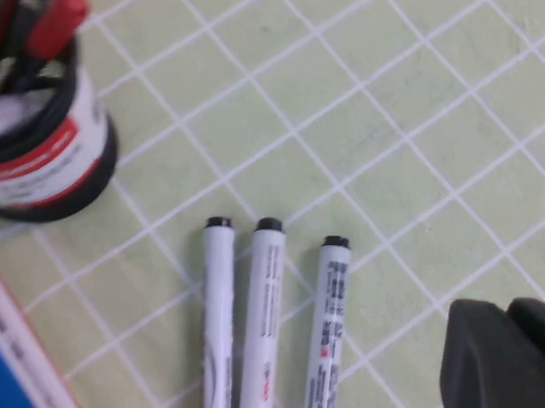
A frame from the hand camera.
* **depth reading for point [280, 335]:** 31.1 cm.
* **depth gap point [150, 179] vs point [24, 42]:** 8.2 cm.
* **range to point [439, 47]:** 36.3 cm.
